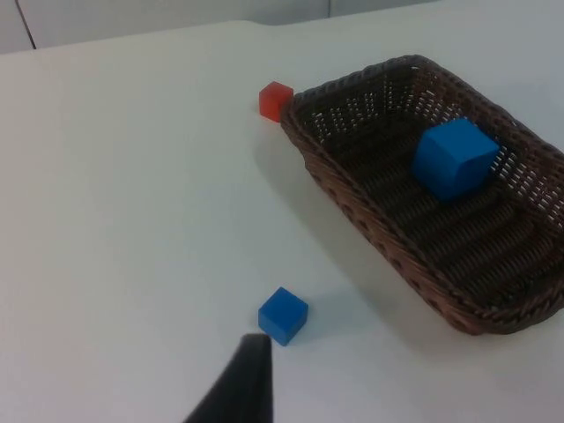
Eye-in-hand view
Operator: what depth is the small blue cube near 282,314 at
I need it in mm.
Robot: 420 mm
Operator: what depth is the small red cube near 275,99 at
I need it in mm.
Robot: 583 mm
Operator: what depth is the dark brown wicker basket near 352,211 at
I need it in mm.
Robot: 461 mm
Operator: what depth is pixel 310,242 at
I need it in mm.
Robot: 494 mm
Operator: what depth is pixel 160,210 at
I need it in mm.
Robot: 515 mm
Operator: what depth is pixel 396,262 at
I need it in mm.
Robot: 457 mm
